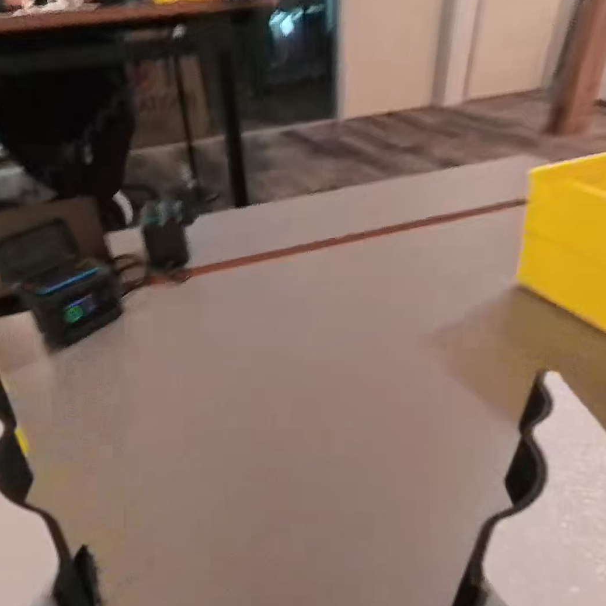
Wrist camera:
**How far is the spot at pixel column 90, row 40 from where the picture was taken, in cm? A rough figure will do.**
152 cm

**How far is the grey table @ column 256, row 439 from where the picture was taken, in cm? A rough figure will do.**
31 cm

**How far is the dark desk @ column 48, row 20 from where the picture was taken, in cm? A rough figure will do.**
139 cm

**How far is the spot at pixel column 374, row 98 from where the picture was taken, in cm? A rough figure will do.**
438 cm

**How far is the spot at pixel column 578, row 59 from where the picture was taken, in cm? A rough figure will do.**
338 cm

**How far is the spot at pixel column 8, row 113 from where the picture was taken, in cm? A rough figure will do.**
169 cm

